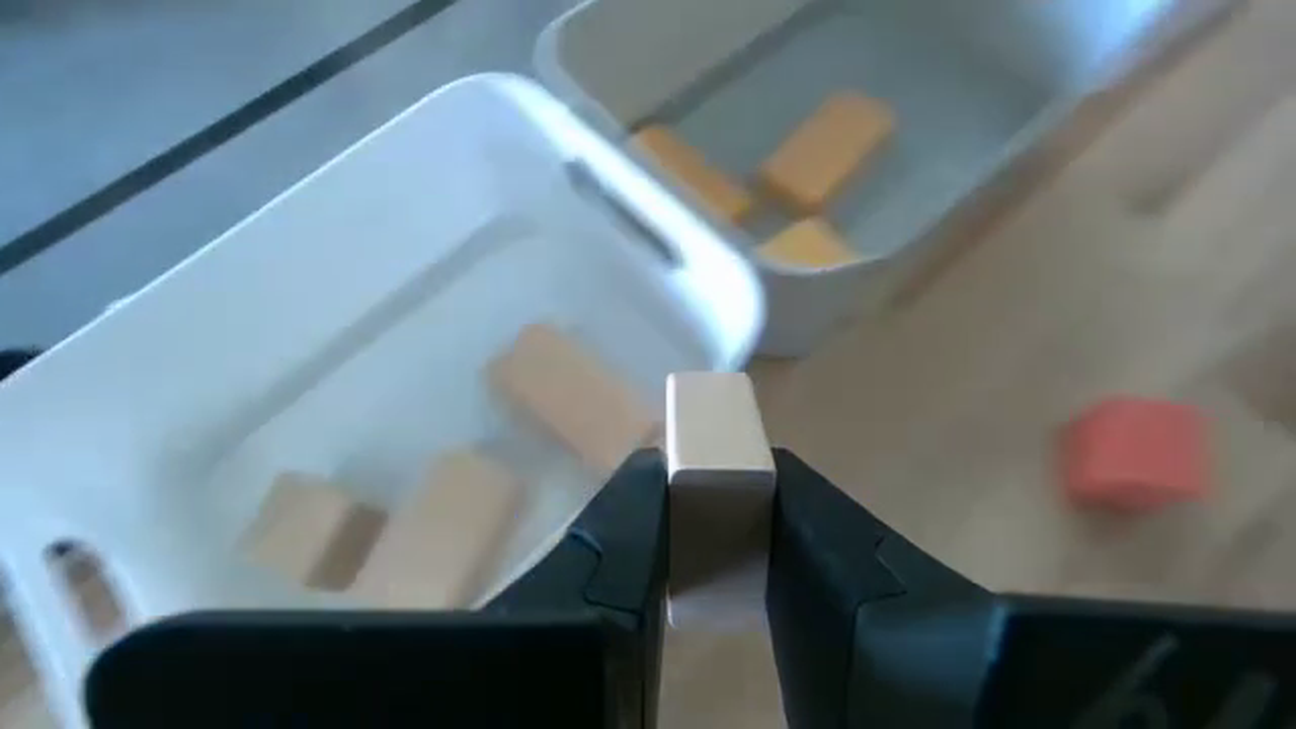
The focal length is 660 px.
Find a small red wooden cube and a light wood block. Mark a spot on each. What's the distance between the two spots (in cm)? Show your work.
Small red wooden cube: pixel (1137, 458), depth ≈ 21.0 cm
Light wood block: pixel (312, 533), depth ≈ 21.6 cm
Gap across the image ≈ 27.1 cm
Depth gap = 21.6 - 21.0 = 0.6 cm
Straight-line distance = sqrt(gap across the image^2 + depth gap^2) = sqrt(27.1^2 + 0.6^2) = 27.1 cm
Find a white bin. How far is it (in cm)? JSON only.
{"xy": [294, 355], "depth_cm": 25.5}
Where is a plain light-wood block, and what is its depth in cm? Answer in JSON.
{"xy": [843, 132], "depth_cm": 28.8}
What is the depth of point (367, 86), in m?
1.360
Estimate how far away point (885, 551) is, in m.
0.071
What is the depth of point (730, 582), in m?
0.093
